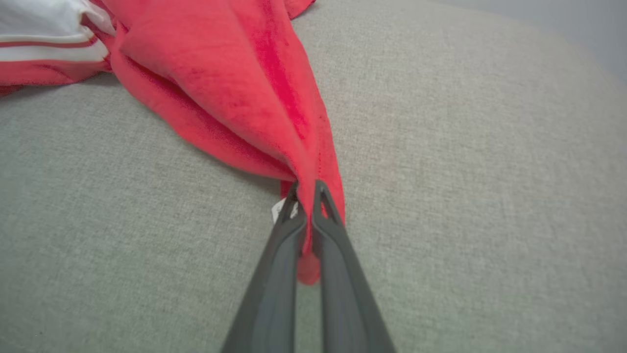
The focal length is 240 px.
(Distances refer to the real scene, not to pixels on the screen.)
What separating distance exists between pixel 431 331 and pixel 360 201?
6.5cm

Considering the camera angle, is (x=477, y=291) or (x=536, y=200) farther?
(x=536, y=200)

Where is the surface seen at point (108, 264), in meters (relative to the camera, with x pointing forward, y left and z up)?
(0.107, 0.094, -0.042)

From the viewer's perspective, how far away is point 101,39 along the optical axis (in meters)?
0.148

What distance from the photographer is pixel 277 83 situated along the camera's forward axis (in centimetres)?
13.6

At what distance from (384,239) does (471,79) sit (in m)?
0.166

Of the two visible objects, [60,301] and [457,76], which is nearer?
[60,301]

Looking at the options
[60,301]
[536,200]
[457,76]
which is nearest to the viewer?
[60,301]

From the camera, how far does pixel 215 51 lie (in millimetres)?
117

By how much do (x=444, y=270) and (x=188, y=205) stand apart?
0.129m

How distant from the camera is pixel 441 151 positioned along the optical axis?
148 mm

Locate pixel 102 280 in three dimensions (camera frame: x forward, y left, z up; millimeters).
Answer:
(104, 95, -48)

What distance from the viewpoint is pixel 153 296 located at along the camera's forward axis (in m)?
0.102

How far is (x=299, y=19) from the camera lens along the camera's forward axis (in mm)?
230

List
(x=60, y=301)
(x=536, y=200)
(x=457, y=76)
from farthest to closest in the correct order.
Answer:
(x=457, y=76), (x=536, y=200), (x=60, y=301)

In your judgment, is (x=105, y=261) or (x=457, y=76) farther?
(x=457, y=76)

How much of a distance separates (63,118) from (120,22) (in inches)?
2.86

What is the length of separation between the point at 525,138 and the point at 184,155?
0.223 metres

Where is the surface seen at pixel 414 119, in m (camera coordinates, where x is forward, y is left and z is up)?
(0.161, -0.070, 0.038)

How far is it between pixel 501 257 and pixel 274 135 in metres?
0.126

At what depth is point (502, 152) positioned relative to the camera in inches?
5.97

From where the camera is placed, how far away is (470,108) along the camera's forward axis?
0.568 feet

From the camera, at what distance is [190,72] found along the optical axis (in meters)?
0.115
